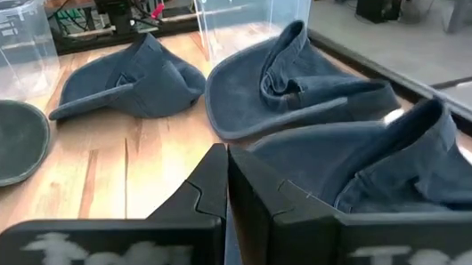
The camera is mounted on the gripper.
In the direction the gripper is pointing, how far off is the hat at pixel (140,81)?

About 25.8 centimetres, forward only.

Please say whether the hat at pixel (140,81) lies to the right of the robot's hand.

no

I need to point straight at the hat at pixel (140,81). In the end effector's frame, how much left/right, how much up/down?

It's 9.1 centimetres left and 3.8 centimetres down.

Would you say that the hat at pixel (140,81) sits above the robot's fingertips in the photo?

Yes.

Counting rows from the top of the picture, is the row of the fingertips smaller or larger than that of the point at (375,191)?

The row number is smaller for the fingertips.

